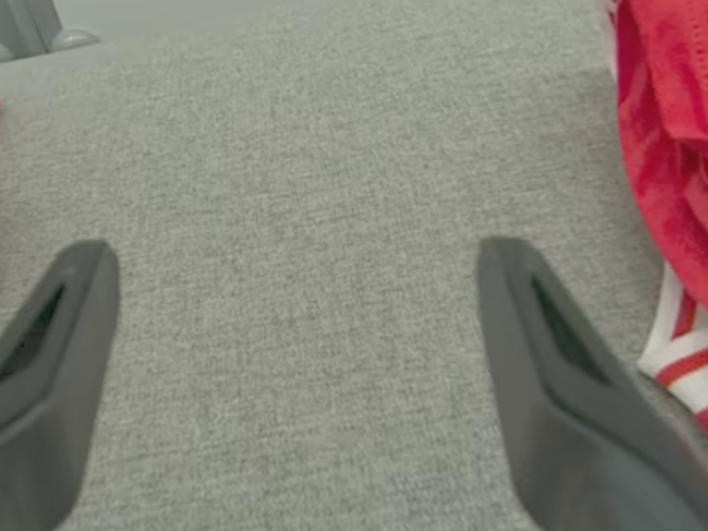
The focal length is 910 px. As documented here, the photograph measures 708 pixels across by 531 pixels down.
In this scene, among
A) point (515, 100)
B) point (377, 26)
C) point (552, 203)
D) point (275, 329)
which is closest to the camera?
point (275, 329)

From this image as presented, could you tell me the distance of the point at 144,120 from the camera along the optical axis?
31.1 centimetres

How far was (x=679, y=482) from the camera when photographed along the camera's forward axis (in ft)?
0.259

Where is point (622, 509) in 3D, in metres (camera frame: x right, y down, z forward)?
(0.022, 0.020, 0.078)

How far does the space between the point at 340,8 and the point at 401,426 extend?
226 millimetres

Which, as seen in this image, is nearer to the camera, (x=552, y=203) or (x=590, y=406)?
(x=590, y=406)

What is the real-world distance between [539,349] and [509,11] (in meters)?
0.271

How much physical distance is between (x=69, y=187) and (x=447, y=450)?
15.1cm

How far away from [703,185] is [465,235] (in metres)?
0.059

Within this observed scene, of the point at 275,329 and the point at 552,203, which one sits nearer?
the point at 275,329

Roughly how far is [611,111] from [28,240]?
177mm

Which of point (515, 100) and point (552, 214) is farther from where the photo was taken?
point (515, 100)

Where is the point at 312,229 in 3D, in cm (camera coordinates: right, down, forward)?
(-1.1, -1.0, 25.1)

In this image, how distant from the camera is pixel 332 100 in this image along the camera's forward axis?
30.3 centimetres

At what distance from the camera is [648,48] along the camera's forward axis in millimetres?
226

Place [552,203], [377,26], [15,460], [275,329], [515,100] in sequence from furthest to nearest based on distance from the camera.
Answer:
1. [377,26]
2. [515,100]
3. [552,203]
4. [275,329]
5. [15,460]

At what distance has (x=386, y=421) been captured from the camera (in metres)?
0.202

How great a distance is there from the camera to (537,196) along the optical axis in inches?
9.85

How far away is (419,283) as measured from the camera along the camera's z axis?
231 millimetres

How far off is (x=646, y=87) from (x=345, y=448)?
0.390 ft

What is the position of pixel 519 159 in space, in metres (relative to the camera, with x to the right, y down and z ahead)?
(0.047, -0.030, 0.264)

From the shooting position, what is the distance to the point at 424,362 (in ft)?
0.695

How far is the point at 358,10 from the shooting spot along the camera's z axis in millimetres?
368
